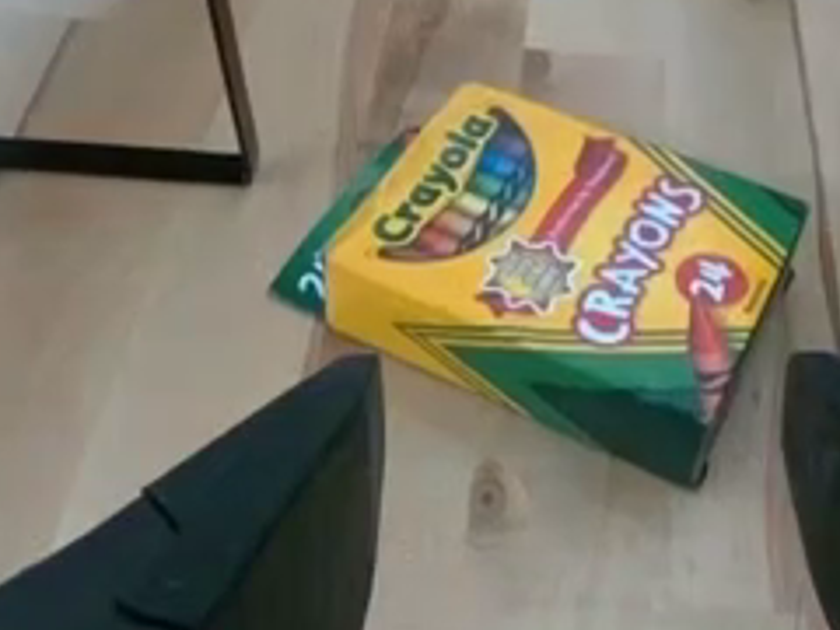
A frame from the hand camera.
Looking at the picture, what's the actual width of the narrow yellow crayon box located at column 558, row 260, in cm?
9.5 cm.

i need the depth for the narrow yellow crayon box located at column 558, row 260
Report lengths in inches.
10.4 in.

